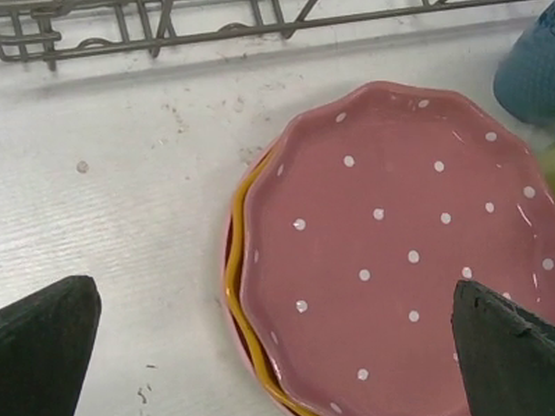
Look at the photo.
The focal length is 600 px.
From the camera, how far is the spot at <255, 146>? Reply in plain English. That's 37.3 centimeters.
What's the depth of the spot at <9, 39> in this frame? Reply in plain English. Its depth is about 30.8 centimeters.
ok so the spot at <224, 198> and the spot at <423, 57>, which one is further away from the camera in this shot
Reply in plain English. The spot at <423, 57>.
